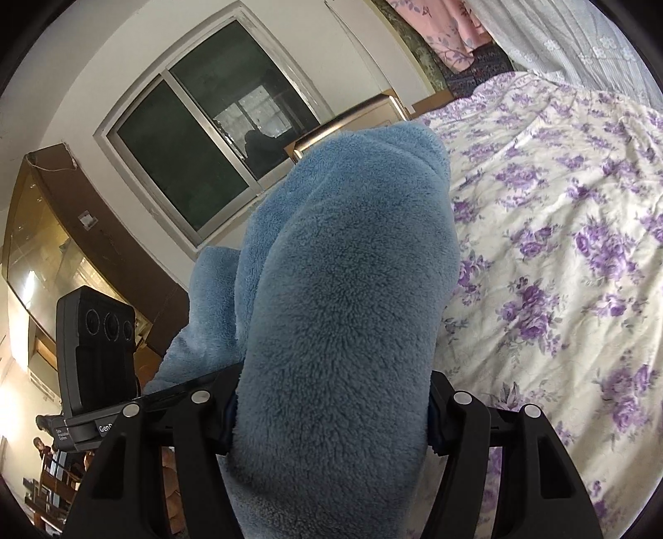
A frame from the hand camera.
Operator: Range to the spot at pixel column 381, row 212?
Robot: 4.1in.
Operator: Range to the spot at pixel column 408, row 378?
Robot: 3.0in.
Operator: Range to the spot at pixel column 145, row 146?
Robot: 42.8in.
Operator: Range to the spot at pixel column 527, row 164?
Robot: 9.1in.
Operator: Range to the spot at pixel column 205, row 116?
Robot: 42.5in.
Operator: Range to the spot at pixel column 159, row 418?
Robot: 2.5in.
